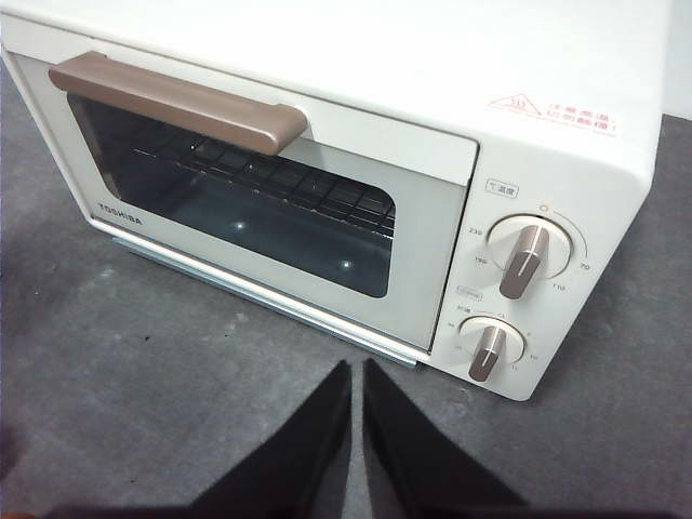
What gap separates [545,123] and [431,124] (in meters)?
0.04

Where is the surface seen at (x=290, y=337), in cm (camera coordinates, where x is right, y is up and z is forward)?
(-4.8, -6.0, 36.3)

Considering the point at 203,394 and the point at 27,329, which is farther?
the point at 27,329

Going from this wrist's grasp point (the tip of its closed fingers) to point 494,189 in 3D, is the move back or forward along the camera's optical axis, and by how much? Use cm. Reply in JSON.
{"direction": "forward", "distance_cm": 8.4}

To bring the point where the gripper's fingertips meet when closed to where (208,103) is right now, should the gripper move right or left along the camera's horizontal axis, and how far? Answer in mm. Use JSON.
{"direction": "left", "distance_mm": 69}

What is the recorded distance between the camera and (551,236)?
208 millimetres

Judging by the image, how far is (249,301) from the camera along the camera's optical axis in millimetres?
385

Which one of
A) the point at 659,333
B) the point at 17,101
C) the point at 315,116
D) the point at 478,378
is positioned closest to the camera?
the point at 315,116

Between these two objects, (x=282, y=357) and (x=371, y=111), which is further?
(x=282, y=357)

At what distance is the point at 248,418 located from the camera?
319mm

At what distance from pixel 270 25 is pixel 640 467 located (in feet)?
1.11

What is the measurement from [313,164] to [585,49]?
14.6 cm

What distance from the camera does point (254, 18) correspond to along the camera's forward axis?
0.26 m

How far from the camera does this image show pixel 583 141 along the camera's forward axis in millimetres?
186

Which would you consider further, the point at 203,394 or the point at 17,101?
the point at 17,101

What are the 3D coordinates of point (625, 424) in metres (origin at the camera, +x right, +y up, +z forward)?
(0.179, -0.110, 0.324)

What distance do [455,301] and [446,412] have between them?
101mm

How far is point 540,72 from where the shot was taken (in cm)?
22.3

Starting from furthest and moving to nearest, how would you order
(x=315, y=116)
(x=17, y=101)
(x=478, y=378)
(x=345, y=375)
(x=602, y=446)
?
(x=17, y=101), (x=602, y=446), (x=478, y=378), (x=315, y=116), (x=345, y=375)

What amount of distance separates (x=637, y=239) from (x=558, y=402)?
0.654 ft

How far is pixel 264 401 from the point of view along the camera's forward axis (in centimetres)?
32.8

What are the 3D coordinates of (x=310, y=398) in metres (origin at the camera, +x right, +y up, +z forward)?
(-0.009, -0.028, 0.098)

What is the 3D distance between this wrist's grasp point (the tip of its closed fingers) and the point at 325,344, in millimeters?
240

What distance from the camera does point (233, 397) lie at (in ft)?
1.08

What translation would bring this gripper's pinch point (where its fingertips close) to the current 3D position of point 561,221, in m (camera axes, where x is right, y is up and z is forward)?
(0.085, 0.045, 0.080)

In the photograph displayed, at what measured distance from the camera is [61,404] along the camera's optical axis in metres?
0.32

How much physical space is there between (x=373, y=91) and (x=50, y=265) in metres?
0.33
